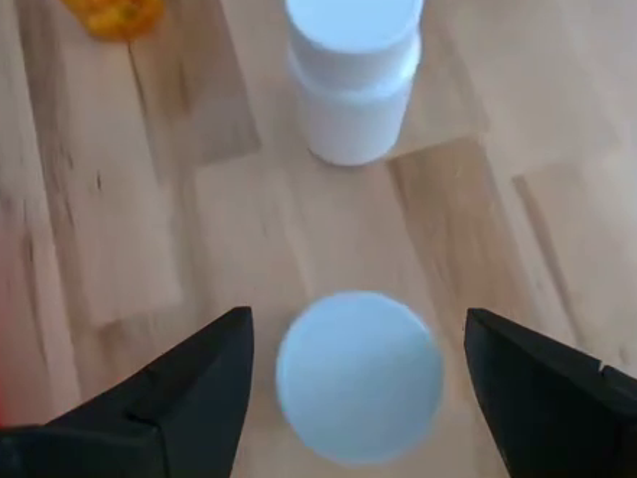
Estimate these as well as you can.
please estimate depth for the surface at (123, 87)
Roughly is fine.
Somewhere near 19 centimetres.
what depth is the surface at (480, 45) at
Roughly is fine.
19 centimetres or so.
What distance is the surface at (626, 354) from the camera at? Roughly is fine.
16 centimetres, roughly.
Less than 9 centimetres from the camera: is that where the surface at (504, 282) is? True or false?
False.
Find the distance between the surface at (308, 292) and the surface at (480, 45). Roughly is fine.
I get 12 centimetres.
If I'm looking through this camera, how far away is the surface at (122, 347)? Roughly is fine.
That's 17 centimetres.
